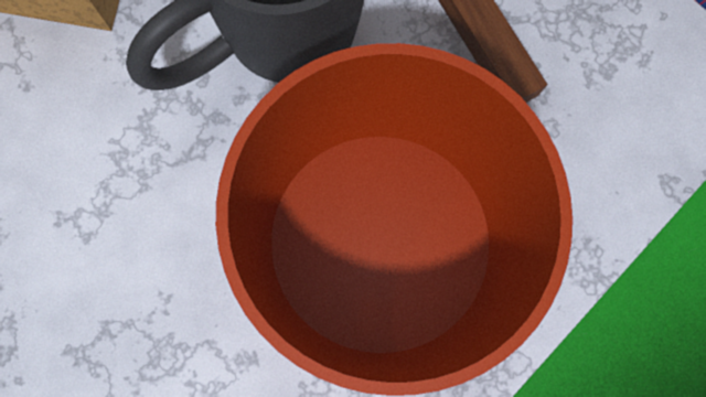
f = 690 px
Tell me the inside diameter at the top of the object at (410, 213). 0.116 metres
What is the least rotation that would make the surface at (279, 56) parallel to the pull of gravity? 3 degrees
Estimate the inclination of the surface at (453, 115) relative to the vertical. 6 degrees
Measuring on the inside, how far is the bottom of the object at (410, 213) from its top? 0.078 metres
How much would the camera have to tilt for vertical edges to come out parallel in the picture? 78 degrees
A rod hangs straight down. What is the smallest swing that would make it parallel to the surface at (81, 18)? 0 degrees
